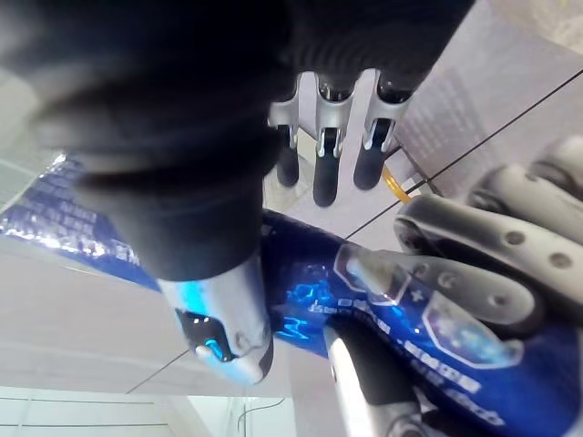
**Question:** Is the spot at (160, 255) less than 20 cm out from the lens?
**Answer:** Yes

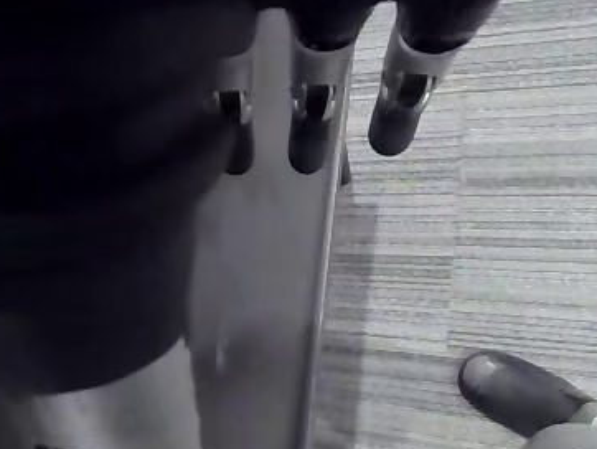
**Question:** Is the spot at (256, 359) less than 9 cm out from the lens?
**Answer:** No

